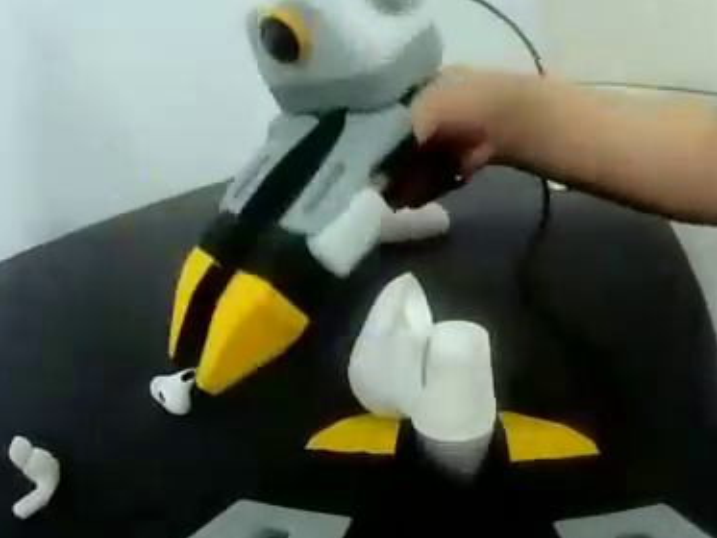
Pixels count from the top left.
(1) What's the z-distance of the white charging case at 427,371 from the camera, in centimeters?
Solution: 10.9
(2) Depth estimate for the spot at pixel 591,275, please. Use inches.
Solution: 8.8
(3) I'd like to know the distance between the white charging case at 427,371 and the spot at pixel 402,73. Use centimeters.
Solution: 11.4
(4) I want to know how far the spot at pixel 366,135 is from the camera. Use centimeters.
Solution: 15.9
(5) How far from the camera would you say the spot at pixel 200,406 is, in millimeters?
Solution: 155
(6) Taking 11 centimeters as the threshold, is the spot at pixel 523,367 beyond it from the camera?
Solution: yep
